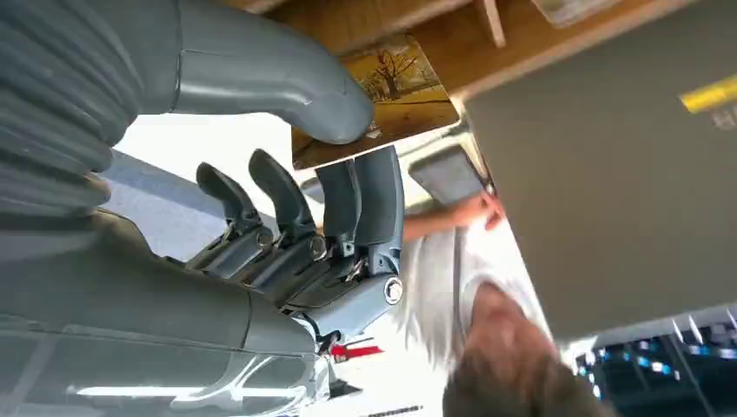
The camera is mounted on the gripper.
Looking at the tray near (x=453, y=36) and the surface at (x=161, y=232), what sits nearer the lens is the tray near (x=453, y=36).
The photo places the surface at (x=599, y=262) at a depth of 0.240 m.
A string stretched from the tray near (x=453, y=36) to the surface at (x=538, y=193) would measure 0.163 m.
